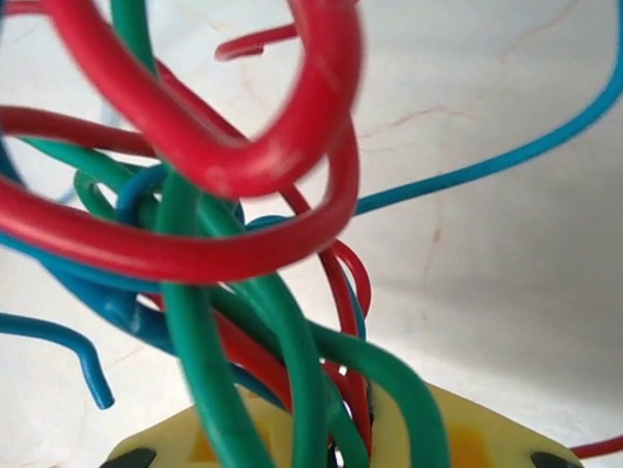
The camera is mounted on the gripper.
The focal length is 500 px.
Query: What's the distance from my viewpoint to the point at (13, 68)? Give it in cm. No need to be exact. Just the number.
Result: 23
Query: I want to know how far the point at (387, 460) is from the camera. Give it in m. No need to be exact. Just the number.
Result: 0.06
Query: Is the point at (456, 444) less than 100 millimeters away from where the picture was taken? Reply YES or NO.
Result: YES.
